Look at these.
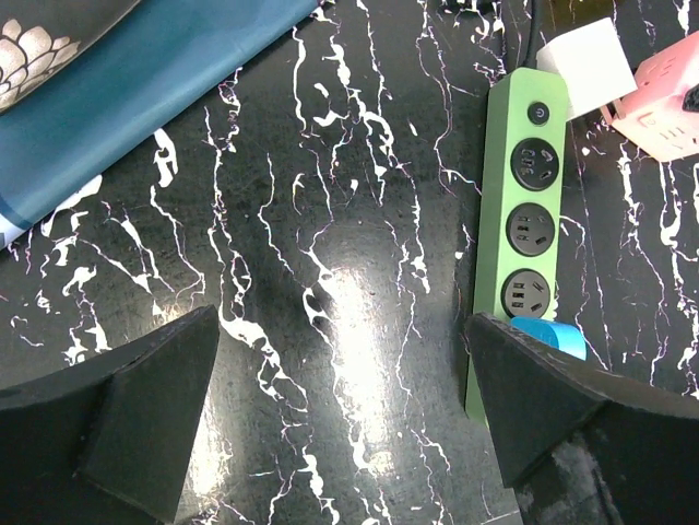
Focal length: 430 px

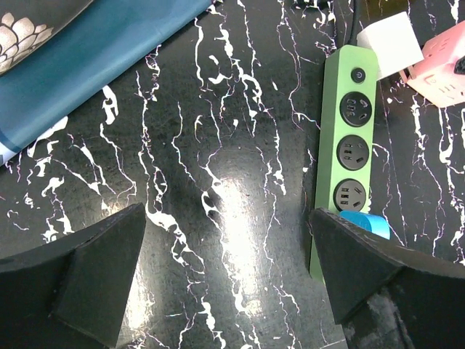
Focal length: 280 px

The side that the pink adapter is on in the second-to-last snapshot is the right.
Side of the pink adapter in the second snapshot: right.
